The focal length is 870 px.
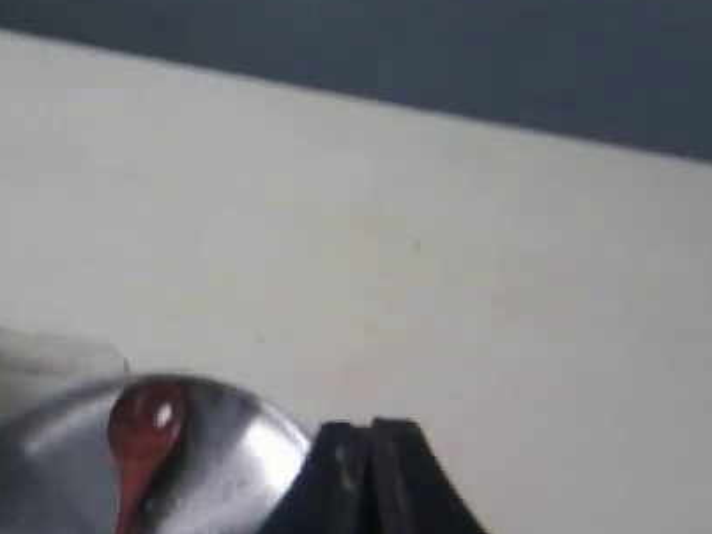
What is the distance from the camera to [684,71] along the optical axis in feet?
3.078

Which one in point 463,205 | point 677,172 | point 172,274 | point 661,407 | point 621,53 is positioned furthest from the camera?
point 621,53

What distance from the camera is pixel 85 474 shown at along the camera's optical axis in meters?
0.455

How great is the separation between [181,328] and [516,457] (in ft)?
0.714

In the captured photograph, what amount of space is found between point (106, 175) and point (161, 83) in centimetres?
14.6

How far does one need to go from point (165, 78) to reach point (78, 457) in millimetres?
417

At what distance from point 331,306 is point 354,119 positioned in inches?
9.27

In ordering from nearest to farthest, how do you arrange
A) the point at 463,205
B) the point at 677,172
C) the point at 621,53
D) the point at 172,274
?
1. the point at 172,274
2. the point at 463,205
3. the point at 677,172
4. the point at 621,53

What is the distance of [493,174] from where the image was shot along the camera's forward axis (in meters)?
0.693

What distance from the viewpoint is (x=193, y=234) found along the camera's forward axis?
61.6 cm

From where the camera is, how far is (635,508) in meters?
0.461

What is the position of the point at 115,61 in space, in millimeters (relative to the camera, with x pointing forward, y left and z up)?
(801, 219, 188)

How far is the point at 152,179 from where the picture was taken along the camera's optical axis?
0.663 m

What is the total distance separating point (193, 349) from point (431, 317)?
152 millimetres

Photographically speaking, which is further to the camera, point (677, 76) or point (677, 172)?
point (677, 76)

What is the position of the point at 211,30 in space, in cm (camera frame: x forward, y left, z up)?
(103.6, 17.2, 28.0)

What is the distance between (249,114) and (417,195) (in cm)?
17.6

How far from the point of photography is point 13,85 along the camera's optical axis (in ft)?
2.482

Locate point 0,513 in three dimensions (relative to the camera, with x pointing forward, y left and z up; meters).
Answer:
(0.435, 0.173, -0.120)

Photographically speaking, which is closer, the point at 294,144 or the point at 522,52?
the point at 294,144

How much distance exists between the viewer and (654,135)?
99.2 centimetres

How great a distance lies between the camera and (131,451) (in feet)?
1.517

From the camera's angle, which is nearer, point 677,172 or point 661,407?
point 661,407
